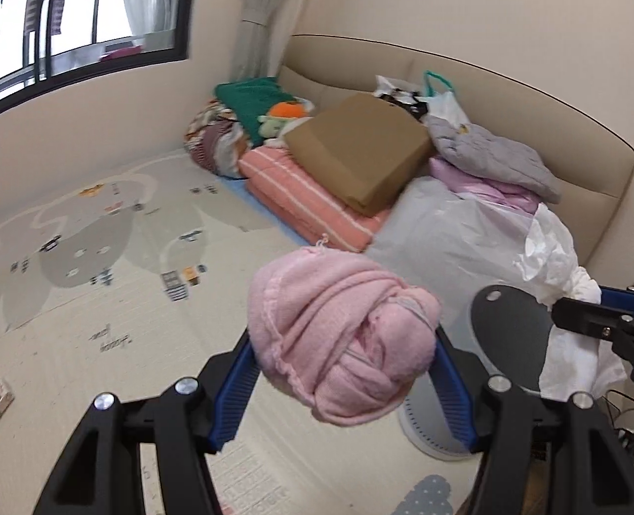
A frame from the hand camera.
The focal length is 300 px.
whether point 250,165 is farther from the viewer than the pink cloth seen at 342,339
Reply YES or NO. YES
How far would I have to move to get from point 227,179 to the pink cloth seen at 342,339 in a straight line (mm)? 1230
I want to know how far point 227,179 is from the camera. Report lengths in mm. 1205
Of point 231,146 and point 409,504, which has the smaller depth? point 409,504
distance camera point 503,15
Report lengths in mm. 658
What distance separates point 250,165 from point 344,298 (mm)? 1008
